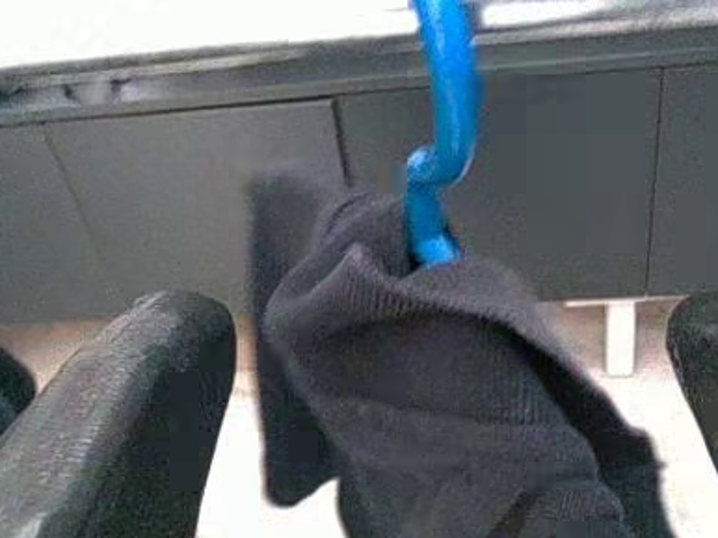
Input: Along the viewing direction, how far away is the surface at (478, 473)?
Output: The depth is 0.135 meters.
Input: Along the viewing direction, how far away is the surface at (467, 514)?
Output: The depth is 0.139 meters.
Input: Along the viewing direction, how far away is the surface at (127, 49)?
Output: The depth is 0.177 meters.
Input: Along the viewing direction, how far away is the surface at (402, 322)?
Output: The depth is 0.132 meters.
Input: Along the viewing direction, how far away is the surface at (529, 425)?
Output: The depth is 0.130 meters.
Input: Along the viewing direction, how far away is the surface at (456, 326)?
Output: The depth is 0.129 meters.
